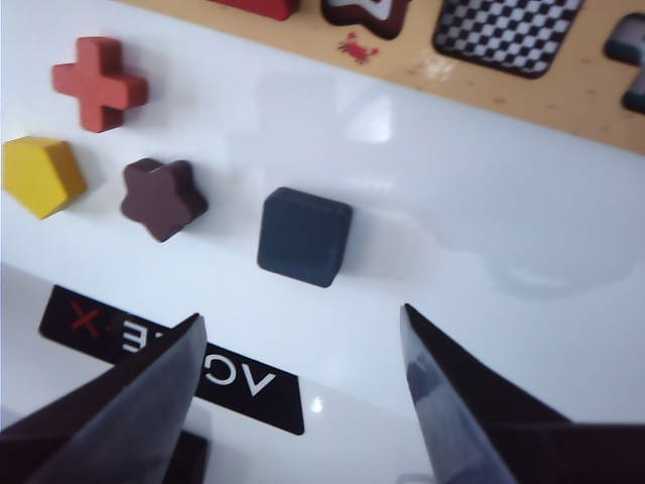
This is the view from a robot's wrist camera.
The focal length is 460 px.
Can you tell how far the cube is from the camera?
I'd estimate 17.3 centimeters.

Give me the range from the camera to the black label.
It's roughly 29.2 centimeters from the lens.

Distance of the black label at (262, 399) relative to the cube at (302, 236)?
It comes to 16.1 centimeters.

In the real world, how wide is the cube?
It's about 3.3 centimeters across.

